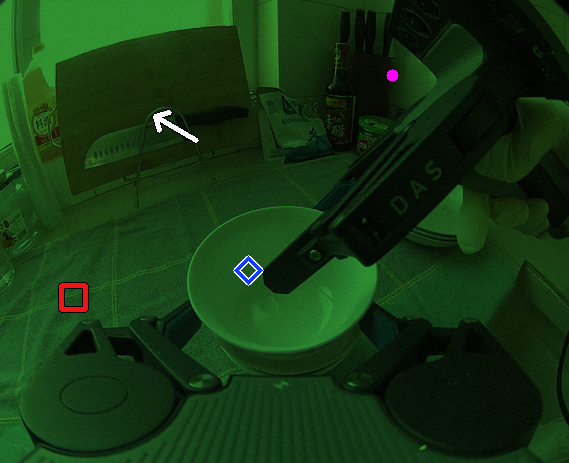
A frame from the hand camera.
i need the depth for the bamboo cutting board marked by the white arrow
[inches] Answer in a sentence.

I'd estimate 14.9 inches.

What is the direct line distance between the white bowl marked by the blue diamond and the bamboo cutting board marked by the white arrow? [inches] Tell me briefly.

~13.7 inches

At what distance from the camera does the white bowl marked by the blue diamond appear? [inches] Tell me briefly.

7.2 inches, roughly.

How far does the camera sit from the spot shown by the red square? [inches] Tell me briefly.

Roughly 9.7 inches from the viewpoint.

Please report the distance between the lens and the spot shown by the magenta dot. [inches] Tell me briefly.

Roughly 21.1 inches.

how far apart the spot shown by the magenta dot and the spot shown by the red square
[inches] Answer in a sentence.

It comes to 29.8 inches.

